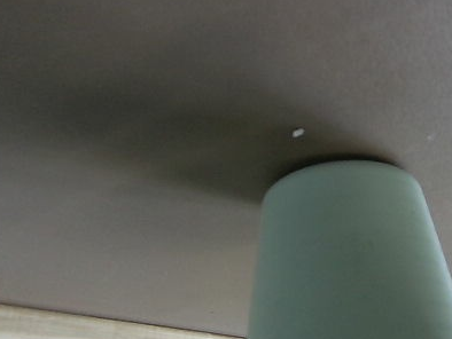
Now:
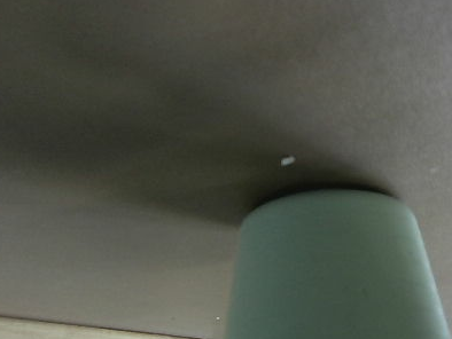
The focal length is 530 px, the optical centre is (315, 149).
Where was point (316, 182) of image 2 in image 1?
[326, 155]
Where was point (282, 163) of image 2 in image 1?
[293, 135]
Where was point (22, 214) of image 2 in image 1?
[74, 197]
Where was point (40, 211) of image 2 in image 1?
[90, 193]
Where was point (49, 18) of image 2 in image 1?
[94, 9]
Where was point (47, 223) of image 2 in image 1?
[96, 206]
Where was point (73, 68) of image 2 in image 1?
[114, 52]
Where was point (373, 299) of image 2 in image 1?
[378, 251]
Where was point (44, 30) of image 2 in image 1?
[90, 19]
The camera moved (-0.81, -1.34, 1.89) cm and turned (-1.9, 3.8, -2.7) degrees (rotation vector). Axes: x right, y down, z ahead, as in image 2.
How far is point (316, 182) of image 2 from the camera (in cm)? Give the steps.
Match in image 1: (326, 155)
Lens distortion: small
With the camera's turn undone = (326, 155) rotated by (1.9, -3.8, 2.7) degrees = (291, 137)
Parallax in y = 137 - 182 = -45 px
Pixels from centre = 137 - 149 = -12 px
Depth = (focal length × move down - pixels from centre × move ahead) / parallax = (530 × (-1.34) - (-12) × 1.89) / (-45) = (-710.2 - (-22.68)) / (-45) = -687.52 / (-45) = 15.3 cm
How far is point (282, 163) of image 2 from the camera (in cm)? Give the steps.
Match in image 1: (293, 135)
Lens distortion: small
With the camera's turn undone = (293, 135) rotated by (1.9, -3.8, 2.7) degrees = (259, 115)
Parallax in y = 115 - 163 = -48 px
Pixels from centre = 115 - 149 = -34 px
Depth = (focal length × move down - pixels from centre × move ahead) / parallax = (530 × (-1.34) - (-34) × 1.89) / (-48) = (-710.2 - (-64.26)) / (-48) = -645.94 / (-48) = 13.5 cm
